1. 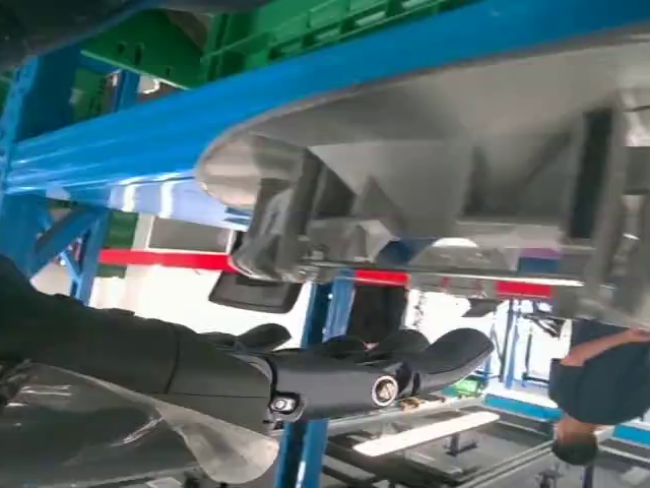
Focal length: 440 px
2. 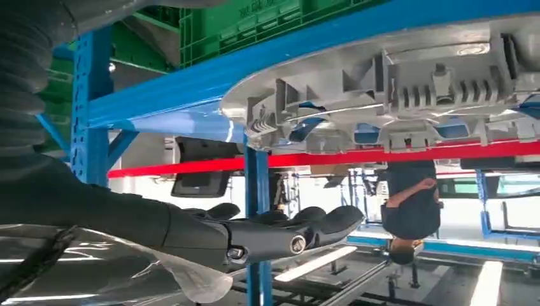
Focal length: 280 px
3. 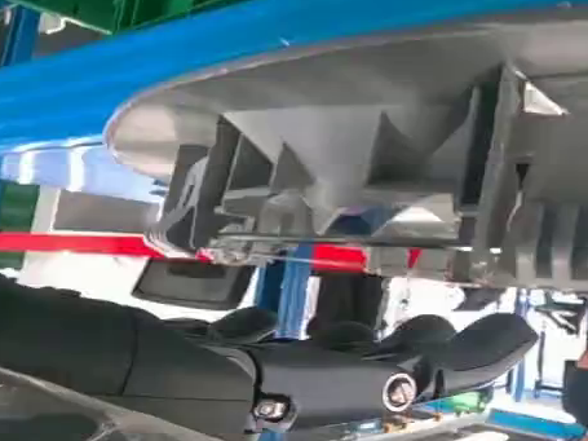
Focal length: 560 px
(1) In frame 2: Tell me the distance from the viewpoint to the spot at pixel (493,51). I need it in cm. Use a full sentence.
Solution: Seen from the camera, the spot at pixel (493,51) lies at a depth of 16.8 centimeters.
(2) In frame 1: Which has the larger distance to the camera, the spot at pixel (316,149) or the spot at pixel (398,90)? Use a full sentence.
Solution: Of the pair the spot at pixel (316,149) and the spot at pixel (398,90), the one farther out is the spot at pixel (316,149).
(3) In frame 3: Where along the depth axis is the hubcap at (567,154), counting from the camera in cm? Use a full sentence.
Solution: From the lens, the hubcap at (567,154) is about 10.7 centimeters away.
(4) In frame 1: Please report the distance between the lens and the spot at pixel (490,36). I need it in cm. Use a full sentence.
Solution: The spot at pixel (490,36) is at a depth of 12.7 centimeters.
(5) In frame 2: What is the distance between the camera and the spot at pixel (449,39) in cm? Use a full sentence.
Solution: Along the camera's viewing axis, the spot at pixel (449,39) is 16.8 centimeters out.
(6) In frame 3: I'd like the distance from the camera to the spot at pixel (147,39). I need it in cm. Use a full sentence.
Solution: The camera is separated from the spot at pixel (147,39) by 22.5 centimeters.
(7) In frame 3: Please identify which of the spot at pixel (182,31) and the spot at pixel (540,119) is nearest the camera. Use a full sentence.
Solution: Looking at the spot at pixel (182,31) and the spot at pixel (540,119), what sits nearer the lens is the spot at pixel (540,119).
